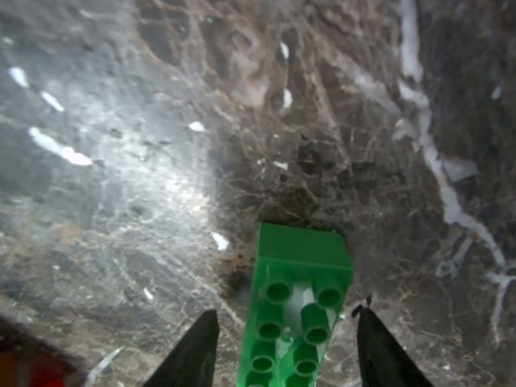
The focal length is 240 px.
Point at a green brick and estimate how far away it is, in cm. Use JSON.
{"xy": [304, 269], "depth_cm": 7.6}
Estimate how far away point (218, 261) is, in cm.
9.7
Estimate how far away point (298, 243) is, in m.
0.083
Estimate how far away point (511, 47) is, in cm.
7.2
